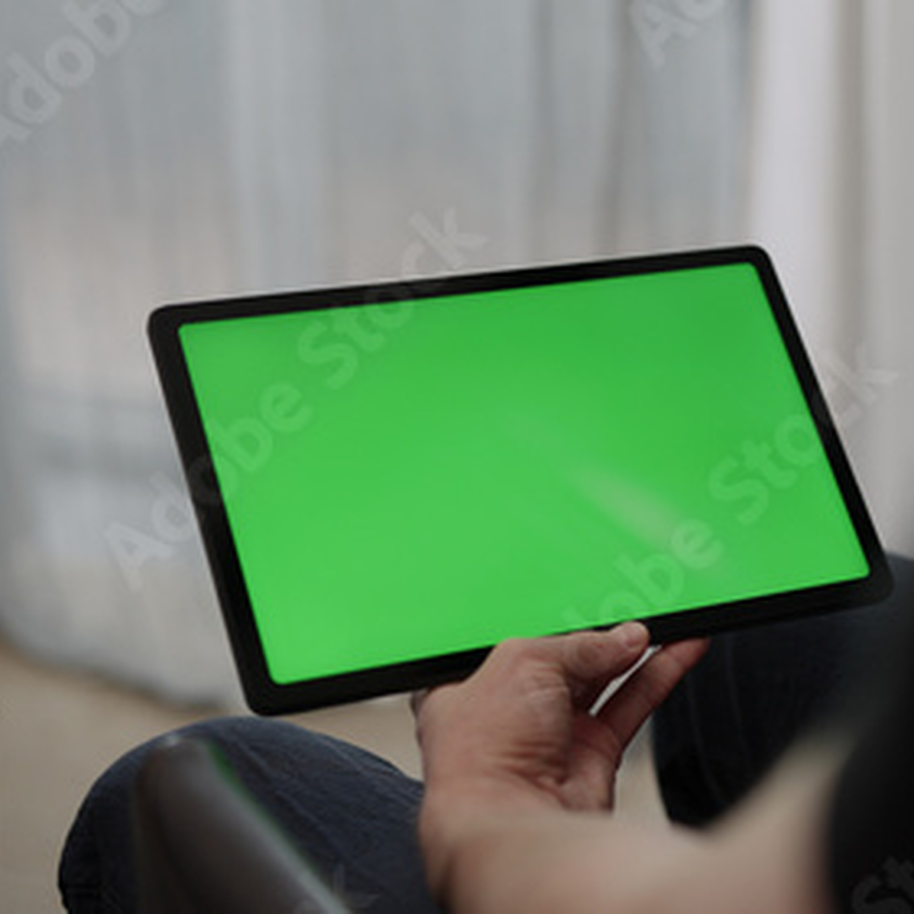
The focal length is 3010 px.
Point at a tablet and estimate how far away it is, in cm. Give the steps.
Pixel: (507, 468)
Edge pixels: (189, 481), (837, 448)
Size in the image = sqrt((837 - 189)^2 + (481 - 448)^2) = 649 px
Real size: about 24.0 cm
Distance from the camera = focal length * real size / size in the image = 3010 * 24.0 / 649 = 111.3 cm
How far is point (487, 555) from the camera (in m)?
1.100
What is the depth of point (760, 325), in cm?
117.5
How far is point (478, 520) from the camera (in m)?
1.105
